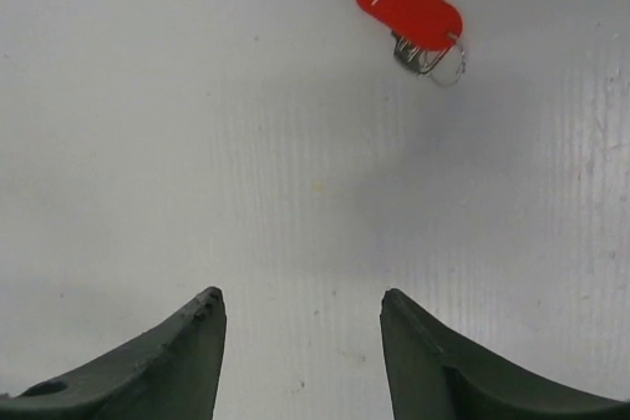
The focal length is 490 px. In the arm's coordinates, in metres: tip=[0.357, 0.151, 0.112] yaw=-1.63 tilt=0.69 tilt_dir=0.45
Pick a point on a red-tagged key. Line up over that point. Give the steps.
Red-tagged key: at (418, 15)
Where the gripper would land: (379, 223)
Offset right in the image ≈ 0.014 m
Offset up in the image ≈ 0.090 m
Image right, in the arm's axes = (cos(yaw), sin(yaw)) = (cos(-1.63), sin(-1.63)) = (-0.059, -0.998)
Image up, in the arm's axes = (-sin(yaw), cos(yaw)) = (0.998, -0.059)
Move = offset right × image right + offset up × image up = 0.014 × (-0.059, -0.998) + 0.090 × (0.998, -0.059) = (0.089, -0.019) m
New position = tip + move = (0.357, 0.151) + (0.089, -0.019) = (0.446, 0.132) m
Distance to move = √(0.089² + (-0.019)²) = 0.091 m
Lined up before the move (within 0.02 m)? 0.091 ≥ 0.02, so no
